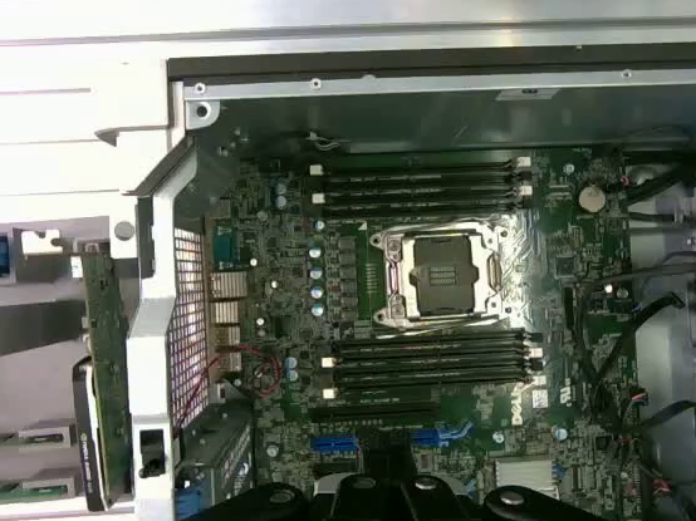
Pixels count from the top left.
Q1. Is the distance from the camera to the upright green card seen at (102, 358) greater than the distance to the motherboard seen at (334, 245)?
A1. No

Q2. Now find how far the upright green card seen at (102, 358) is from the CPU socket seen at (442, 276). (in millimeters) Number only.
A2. 230

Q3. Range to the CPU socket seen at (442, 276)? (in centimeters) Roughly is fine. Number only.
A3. 36

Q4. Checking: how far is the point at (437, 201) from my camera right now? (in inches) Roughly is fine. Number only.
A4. 14

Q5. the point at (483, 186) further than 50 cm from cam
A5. No

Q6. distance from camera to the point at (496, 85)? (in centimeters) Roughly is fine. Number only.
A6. 22

